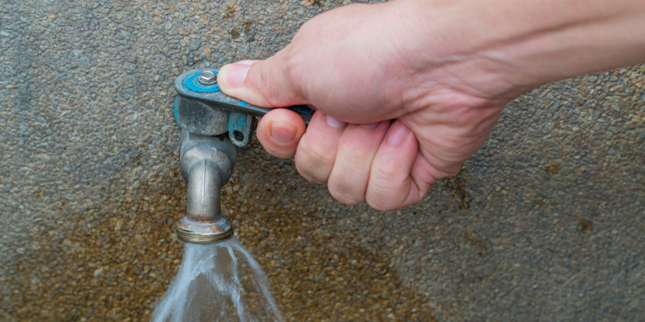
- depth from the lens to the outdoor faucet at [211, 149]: 26 cm
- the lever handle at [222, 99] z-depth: 25 cm
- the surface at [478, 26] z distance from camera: 19 cm
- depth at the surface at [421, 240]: 33 cm
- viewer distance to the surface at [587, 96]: 30 cm
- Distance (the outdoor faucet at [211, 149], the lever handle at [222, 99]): 3 cm
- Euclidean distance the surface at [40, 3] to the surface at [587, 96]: 30 cm
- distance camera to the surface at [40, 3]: 28 cm
